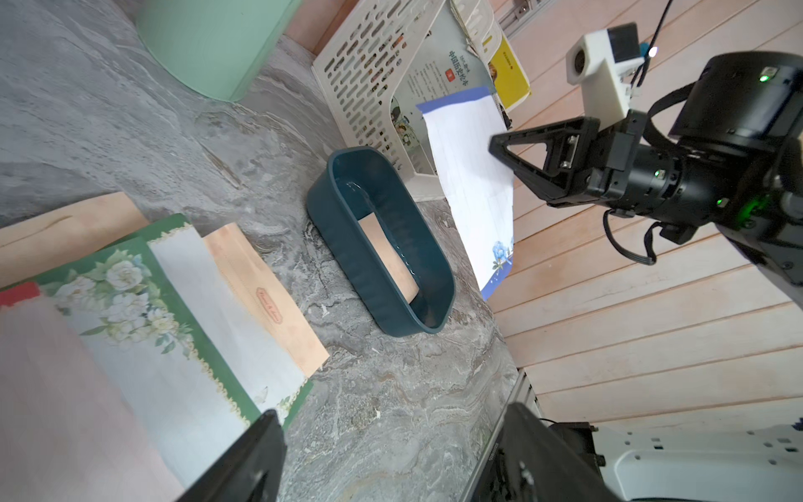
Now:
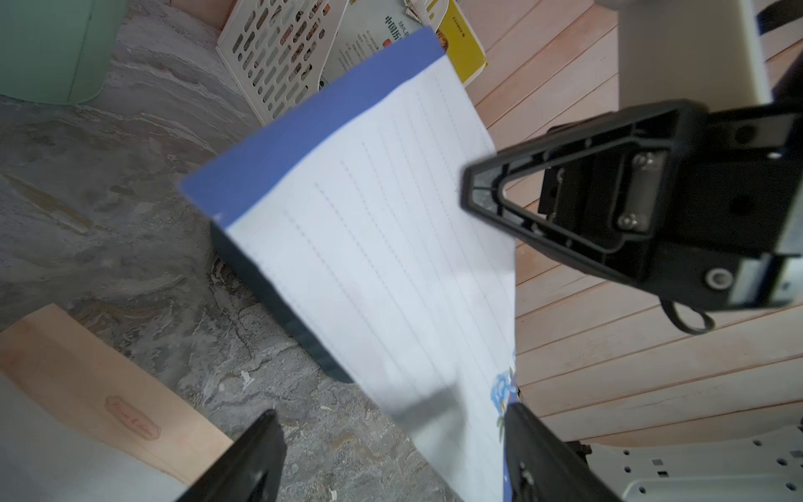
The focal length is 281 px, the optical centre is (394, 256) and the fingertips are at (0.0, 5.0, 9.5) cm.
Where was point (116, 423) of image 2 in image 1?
[260, 306]
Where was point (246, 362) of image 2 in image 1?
[325, 299]
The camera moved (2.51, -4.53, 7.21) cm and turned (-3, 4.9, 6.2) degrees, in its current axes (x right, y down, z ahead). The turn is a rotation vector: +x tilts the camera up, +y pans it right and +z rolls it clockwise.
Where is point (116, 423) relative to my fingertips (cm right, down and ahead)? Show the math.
Match in image 1: (260, 306)
Lens distortion: small
With the camera's turn undone = (260, 306) rotated by (3, -4.9, -6.2) degrees = (236, 309)
Parallax in x = 236 - 116 = 120 px
Pixels from centre = 236 - 394 = -158 px
Depth = (focal length * move right - pixels from centre * move ahead) / parallax = (281 * 2.51 - (-158) * 7.21) / 120 = (705.31 - (-1139.18)) / 120 = 1844.49 / 120 = 15.4 cm
Right of the camera ≈ -15.3 cm
Down from the camera ≈ 8.6 cm
Offset = (right, down, depth) - fingertips = (-15.3, 8.6, 15.4) - (0.0, 5.0, 9.5) = (-15.3, 3.6, 5.9) cm
Would closing now pinch that exact spot? no
